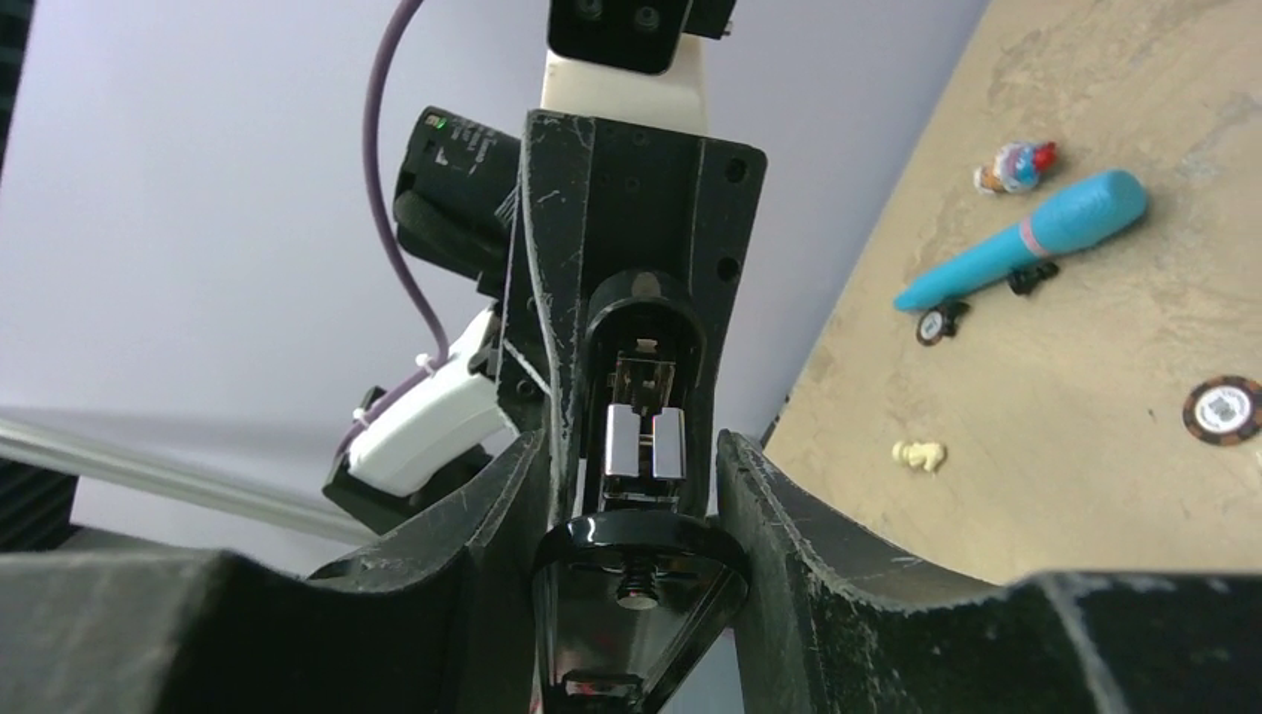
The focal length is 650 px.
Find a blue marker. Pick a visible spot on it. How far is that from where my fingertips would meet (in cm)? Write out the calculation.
Where the fingertips would meet: at (634, 480), depth ≈ 14.8 cm
Blue marker: at (1097, 207), depth ≈ 43.1 cm
Ahead = object depth - fingertip depth = 43.1 - 14.8 = 28.3 cm
Right of the fingertips ≈ 30.9 cm
Down from the fingertips ≈ -13.3 cm
Straight-line distance = √(ahead² + right² + down²) = √(28.3² + 30.9² + (-13.3)²) = 44.0 cm
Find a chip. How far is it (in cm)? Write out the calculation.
Position in the image: (1224, 402)
Edge pixels: (1222, 377), (1222, 445)
Span in pixels = 445 - 377 = 68 px
Physical span ≈ 3.9 cm
Distance = focal length · physical span / span in pixels = 650 · 3.9 / 68 = 37.3 cm
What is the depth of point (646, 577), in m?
0.102
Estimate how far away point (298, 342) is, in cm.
78.3
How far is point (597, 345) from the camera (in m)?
0.150
